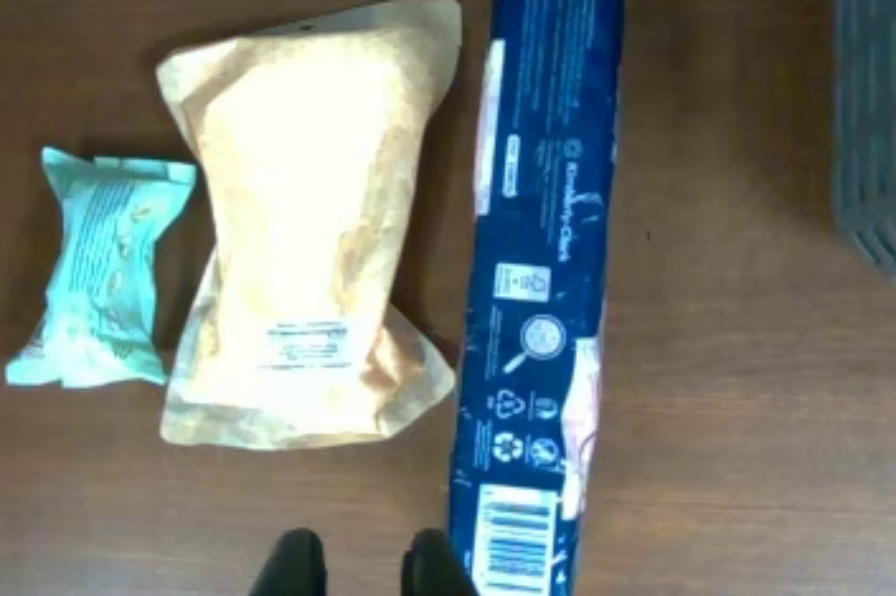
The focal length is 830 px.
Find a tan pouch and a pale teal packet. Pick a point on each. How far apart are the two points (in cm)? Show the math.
Tan pouch: at (305, 100), depth ≈ 39.9 cm
Pale teal packet: at (125, 194), depth ≈ 40.9 cm
Offset across the image ≈ 10.1 cm
Depth offset = 40.9 - 39.9 = 1.0 cm
Distance = sqrt(offset across the image^2 + depth offset^2) = sqrt(10.1^2 + 1.0^2) = 10.1 cm
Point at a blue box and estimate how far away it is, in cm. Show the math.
Pixel: (546, 120)
Opposite edges: (474, 279), (606, 289)
Apparent span = sqrt((606 - 474)^2 + (289 - 279)^2) = 132 px
Actual span ≈ 5.4 cm
Distance from the camera = focal length * actual span / apparent span = 830 * 5.4 / 132 = 34.0 cm
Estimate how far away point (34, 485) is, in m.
0.439
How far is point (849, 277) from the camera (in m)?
0.386
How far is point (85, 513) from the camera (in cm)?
43.4
